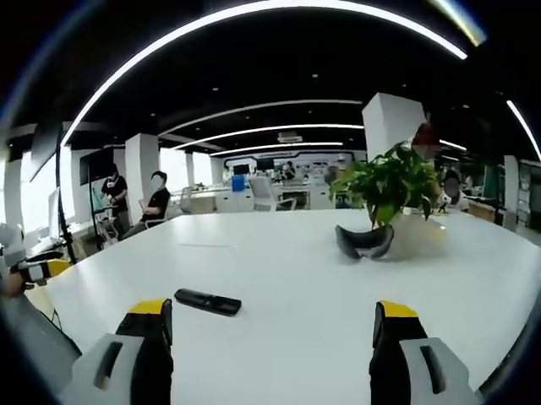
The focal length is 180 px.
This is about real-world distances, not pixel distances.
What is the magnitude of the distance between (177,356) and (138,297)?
0.701 ft

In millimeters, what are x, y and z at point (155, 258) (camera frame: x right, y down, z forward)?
(-398, 144, 511)

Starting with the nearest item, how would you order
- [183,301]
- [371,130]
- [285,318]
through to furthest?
[285,318]
[183,301]
[371,130]

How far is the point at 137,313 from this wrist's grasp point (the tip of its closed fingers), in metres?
0.10

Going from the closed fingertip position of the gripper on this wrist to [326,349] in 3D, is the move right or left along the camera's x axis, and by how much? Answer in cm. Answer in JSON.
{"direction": "right", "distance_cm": 6.5}

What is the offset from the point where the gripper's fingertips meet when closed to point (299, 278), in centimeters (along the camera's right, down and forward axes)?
(5.3, 8.4, 25.8)

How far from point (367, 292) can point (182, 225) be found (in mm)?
973

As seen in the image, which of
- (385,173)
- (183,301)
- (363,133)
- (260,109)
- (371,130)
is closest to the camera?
(183,301)

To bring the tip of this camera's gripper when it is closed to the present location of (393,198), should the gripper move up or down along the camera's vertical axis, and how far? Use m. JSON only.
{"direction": "up", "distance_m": 0.102}

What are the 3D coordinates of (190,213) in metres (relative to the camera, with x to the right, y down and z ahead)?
(-1.387, -0.053, 2.851)

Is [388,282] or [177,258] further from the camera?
[177,258]

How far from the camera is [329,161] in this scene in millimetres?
4704

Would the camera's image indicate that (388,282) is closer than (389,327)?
No

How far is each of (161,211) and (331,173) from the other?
294.1cm

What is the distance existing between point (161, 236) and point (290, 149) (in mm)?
4601

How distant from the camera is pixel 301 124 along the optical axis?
4.15 metres

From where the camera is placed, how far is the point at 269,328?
0.24 metres

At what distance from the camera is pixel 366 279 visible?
33.5 cm

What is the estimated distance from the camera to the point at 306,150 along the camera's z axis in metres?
4.71

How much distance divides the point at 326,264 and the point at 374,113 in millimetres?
3326

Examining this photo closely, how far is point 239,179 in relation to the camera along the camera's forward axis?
3.62 metres

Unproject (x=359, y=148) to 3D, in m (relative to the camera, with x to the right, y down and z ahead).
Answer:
(2.588, -2.022, 4.477)

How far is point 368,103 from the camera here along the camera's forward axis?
266.9 cm

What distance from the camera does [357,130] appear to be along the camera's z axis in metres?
4.35

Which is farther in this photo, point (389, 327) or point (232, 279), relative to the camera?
point (232, 279)

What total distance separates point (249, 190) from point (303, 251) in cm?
267.8

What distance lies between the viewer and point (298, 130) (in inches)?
180.83
